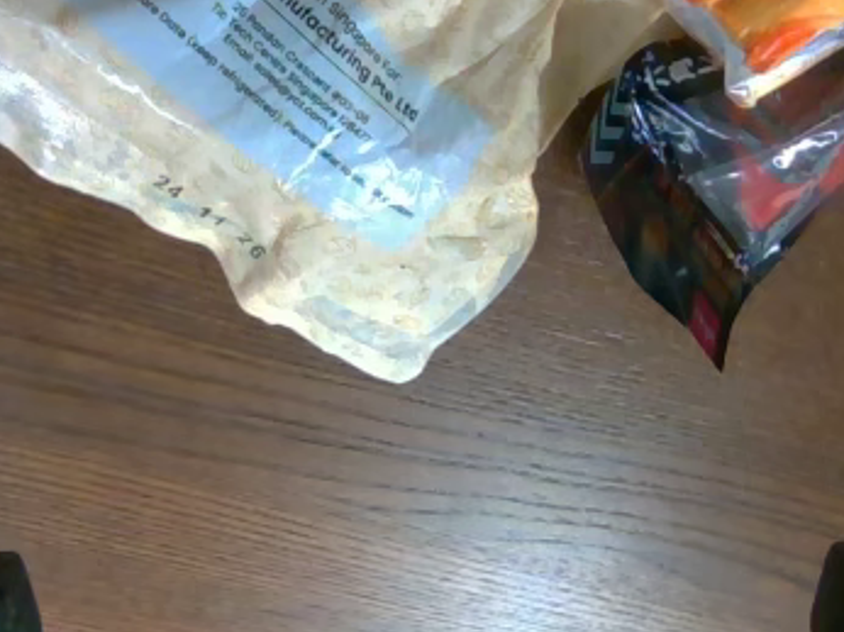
Q: Is the arm lined up on the snack packet @ (286, 54), give or take 42 mm?
Options: No | Yes
A: No
Q: How deep is the snack packet @ (286, 54) relative to the fingertips, in the gripper's pointing direction?
Options: 33 mm | 70 mm | 149 mm
A: 70 mm
